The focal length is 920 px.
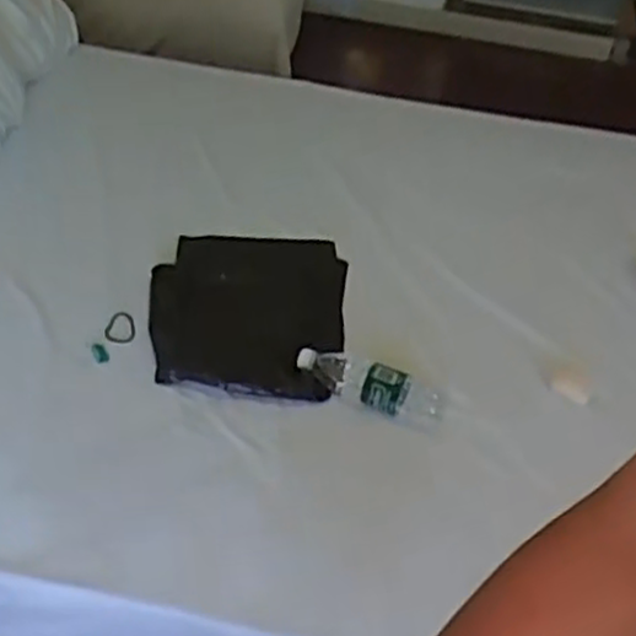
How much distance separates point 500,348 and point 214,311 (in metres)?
0.594

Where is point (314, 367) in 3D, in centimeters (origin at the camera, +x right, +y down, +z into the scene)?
(-0.5, 7.4, 134.8)

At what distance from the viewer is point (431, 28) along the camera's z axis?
2.431m

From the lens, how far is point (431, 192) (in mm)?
1675

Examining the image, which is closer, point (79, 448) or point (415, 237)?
point (79, 448)

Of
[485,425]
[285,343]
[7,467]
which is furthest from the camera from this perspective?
[285,343]

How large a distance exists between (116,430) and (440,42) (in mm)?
1642

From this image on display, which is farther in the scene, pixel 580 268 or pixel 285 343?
pixel 580 268

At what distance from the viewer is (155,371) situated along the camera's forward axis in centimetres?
131.0

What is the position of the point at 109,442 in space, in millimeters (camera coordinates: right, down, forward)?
(-293, 176, 1270)

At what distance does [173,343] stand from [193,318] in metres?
0.062

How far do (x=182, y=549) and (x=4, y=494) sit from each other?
10.20 inches

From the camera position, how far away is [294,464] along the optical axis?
131.1 centimetres

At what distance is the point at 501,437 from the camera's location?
1372 millimetres

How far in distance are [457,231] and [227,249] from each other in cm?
44.6

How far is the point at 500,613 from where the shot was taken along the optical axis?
48.4 centimetres

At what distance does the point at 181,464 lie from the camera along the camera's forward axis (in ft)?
4.179

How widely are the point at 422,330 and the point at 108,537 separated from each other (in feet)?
2.357

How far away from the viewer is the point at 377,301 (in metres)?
1.634

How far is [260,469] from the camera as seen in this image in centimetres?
129.9

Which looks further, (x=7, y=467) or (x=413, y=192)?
(x=413, y=192)

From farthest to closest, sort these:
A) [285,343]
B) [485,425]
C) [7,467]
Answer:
[285,343] > [485,425] > [7,467]

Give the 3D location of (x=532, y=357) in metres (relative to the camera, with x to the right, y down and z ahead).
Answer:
(0.399, 0.076, 1.750)
